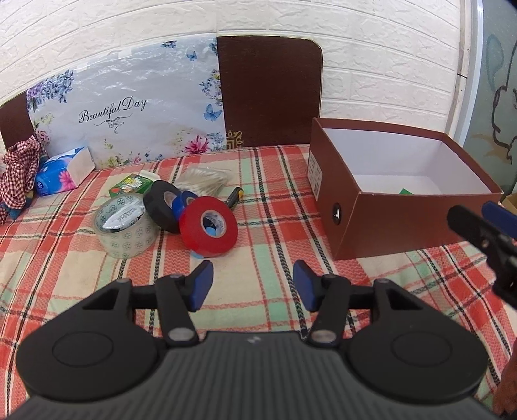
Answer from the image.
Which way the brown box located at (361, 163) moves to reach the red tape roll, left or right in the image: left.
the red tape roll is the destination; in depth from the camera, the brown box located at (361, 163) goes closer
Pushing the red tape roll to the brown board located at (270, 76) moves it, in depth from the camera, farther
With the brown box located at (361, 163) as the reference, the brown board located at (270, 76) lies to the left in the picture.
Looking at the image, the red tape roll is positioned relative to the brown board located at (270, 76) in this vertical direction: down.
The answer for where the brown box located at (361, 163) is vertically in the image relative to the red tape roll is up.
